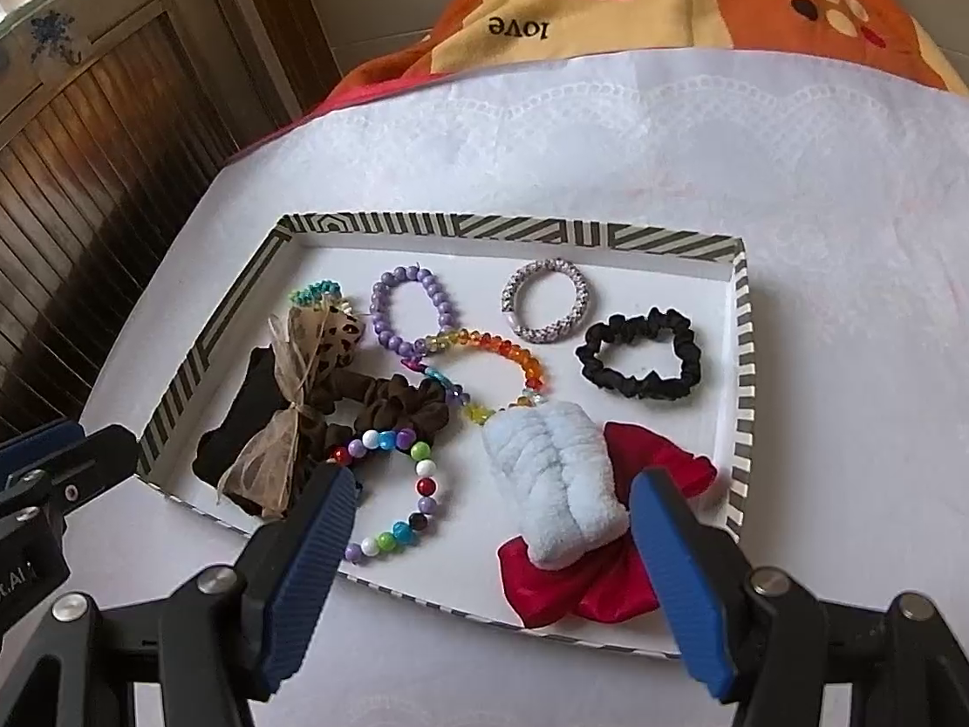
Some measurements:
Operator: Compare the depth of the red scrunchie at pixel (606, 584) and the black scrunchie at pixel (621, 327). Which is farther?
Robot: The black scrunchie
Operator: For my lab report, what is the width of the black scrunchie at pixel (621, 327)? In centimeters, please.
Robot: 6.8 cm
